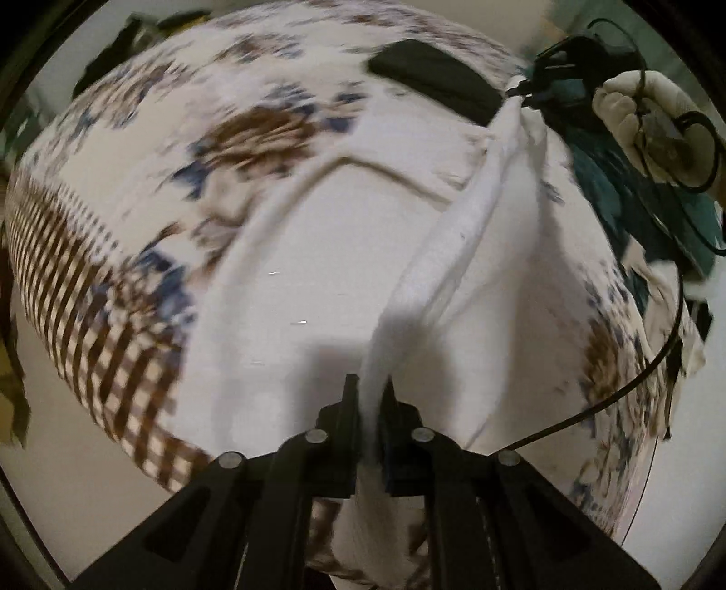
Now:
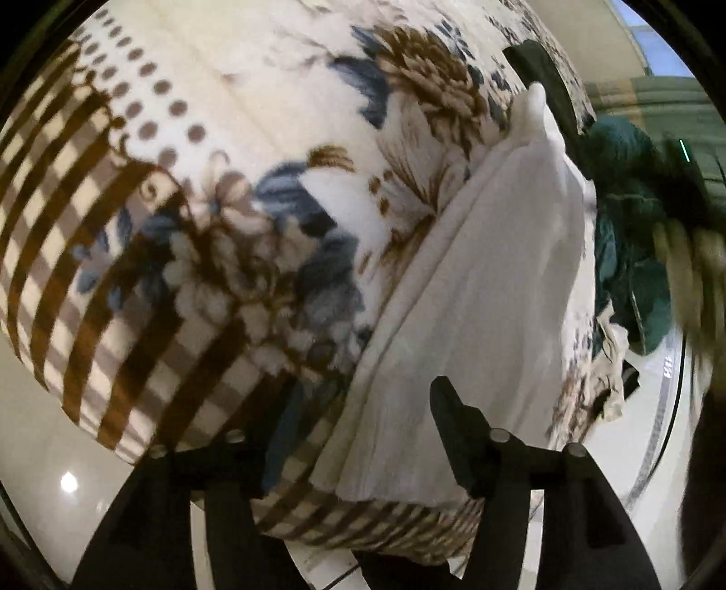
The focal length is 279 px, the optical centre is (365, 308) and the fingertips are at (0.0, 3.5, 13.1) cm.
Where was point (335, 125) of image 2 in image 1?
[172, 212]
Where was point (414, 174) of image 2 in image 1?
[224, 213]
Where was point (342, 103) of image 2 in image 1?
[177, 197]
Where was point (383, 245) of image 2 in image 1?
[203, 263]
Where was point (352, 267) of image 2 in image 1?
[181, 282]
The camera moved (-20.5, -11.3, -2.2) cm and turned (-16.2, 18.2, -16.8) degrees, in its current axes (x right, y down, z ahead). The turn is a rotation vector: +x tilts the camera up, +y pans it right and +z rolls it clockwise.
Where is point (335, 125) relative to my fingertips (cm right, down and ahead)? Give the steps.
Match in image 1: (172, 212)
Lens distortion: too large to triangulate
Estimated depth ≈ 14.4 cm
Right of the camera ≈ -1.9 cm
Down from the camera ≈ -11.2 cm
Offset = (right, down, depth) − fingertips = (-1.9, -11.2, 14.4) − (0.0, 3.5, 13.1) = (-1.9, -14.7, 1.3) cm
Between the fingers? no
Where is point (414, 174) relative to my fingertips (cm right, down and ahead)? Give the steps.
Match in image 1: (224, 213)
Lens distortion: too large to triangulate
Estimated depth ≈ 18.1 cm
Right of the camera ≈ 3.5 cm
Down from the camera ≈ -9.6 cm
Offset = (right, down, depth) − fingertips = (3.5, -9.6, 18.1) − (0.0, 3.5, 13.1) = (3.5, -13.1, 5.0) cm
Between the fingers? no
